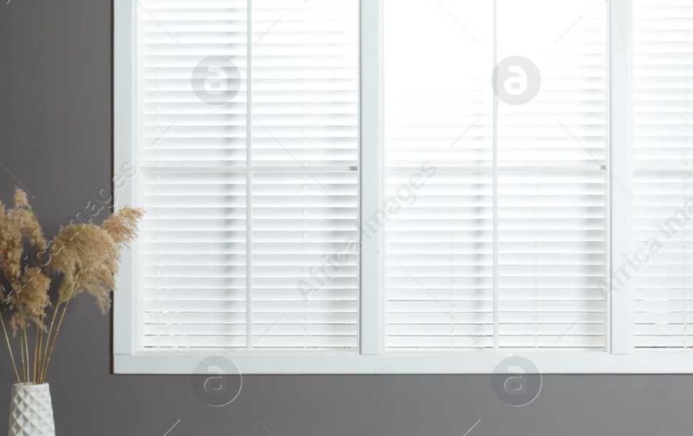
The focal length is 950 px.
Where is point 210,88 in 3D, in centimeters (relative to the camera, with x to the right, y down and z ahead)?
(-62, -60, 440)

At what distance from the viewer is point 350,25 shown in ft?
14.3

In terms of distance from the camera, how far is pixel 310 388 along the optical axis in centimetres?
425

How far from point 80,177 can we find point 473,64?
6.10 ft

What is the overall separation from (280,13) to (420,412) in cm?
191

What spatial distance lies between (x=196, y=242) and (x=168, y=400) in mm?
719

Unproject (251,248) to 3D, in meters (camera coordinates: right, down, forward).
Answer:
(-0.43, 0.14, 4.34)

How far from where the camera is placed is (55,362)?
4.31 meters

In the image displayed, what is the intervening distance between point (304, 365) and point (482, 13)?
1.78m

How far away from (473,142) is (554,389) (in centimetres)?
116

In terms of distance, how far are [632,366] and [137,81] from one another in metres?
2.57

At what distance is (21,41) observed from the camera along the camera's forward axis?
14.4 ft

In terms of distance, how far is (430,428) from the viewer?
420 centimetres

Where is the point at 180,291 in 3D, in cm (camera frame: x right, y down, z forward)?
(-76, 34, 437)

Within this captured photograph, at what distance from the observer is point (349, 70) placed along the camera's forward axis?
14.3 ft

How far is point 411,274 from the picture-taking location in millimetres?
4320

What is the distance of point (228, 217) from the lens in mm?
4372

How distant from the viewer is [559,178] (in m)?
4.31
